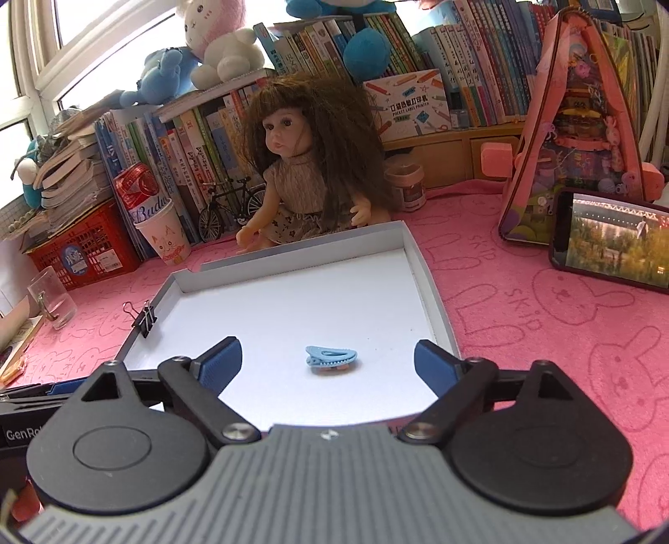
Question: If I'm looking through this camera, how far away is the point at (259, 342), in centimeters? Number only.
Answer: 27.5

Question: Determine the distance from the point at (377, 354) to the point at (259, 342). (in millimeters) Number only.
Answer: 109

